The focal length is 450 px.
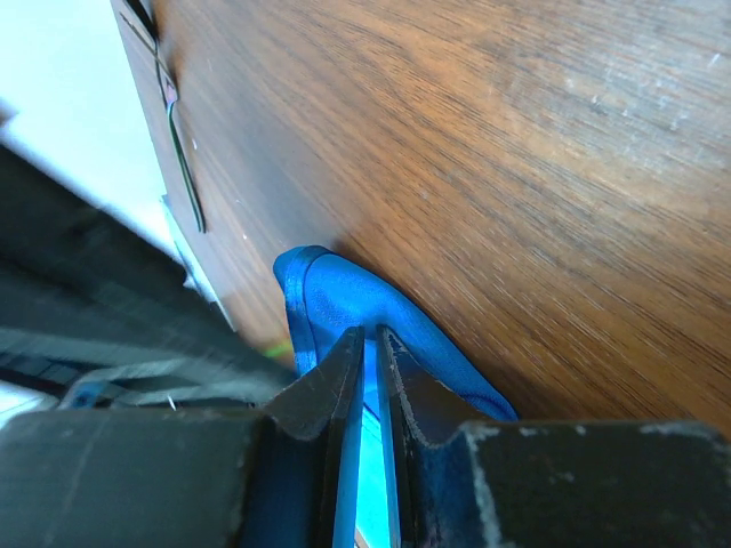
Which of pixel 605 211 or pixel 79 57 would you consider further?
pixel 79 57

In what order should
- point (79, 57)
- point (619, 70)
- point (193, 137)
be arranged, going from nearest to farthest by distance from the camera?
point (619, 70)
point (193, 137)
point (79, 57)

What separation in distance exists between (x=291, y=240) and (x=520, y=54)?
0.151 meters

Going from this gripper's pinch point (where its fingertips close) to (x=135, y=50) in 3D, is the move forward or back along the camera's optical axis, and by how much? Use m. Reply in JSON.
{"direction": "forward", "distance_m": 0.258}

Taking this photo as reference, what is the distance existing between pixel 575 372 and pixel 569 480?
6.5 centimetres

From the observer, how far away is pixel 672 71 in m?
0.057

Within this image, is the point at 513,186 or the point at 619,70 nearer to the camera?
the point at 619,70

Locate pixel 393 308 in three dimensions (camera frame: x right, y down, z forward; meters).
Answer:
(0.006, 0.008, 0.135)

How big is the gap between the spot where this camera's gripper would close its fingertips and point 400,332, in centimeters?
1.9

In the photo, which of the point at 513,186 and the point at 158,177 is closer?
the point at 513,186

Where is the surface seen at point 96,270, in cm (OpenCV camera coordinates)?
(-8.4, -0.3, 13.5)

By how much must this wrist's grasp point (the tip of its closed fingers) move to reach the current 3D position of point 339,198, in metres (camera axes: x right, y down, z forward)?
(-0.010, -0.046, 0.001)

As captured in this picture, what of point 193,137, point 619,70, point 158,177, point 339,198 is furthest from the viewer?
point 158,177

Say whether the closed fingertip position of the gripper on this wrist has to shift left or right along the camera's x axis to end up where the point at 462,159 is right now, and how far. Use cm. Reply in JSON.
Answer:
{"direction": "right", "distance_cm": 2.0}

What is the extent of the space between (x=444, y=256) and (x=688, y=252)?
5.7cm

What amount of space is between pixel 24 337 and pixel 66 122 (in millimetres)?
479

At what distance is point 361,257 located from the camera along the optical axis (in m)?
0.153

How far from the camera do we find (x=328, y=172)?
0.499ft

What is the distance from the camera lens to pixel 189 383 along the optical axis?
0.463 ft

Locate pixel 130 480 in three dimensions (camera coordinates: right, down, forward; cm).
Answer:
(-1.7, 1.4, 3.1)

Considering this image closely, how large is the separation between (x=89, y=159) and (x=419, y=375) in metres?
0.578

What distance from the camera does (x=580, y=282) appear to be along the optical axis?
81 mm

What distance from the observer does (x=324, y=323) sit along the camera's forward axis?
0.506 ft

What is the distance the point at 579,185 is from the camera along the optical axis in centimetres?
7.4

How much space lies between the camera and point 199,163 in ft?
1.085

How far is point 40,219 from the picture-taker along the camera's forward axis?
0.424ft

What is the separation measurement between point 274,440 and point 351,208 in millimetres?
113
